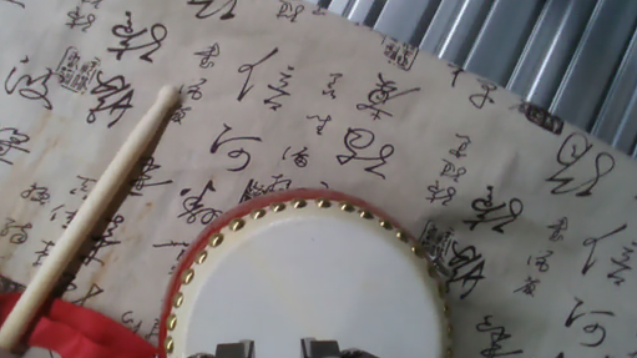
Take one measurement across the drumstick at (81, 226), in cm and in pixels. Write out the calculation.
Actual span ≈ 22.6 cm
Opposite edges: (0, 346), (175, 89)
Apparent span = √((175 - 0)² + (346 - 89)²) = 311 px
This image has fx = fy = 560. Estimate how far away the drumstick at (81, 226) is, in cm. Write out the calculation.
Depth = focal length · actual span / apparent span = 560 · 22.6 / 311 = 40.7 cm
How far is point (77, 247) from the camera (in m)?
0.416
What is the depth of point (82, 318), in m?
0.410
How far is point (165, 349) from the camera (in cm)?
31.9
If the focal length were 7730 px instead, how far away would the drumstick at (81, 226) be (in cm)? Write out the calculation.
Depth = focal length · actual span / apparent span = 7730 · 22.6 / 311 = 561.7 cm
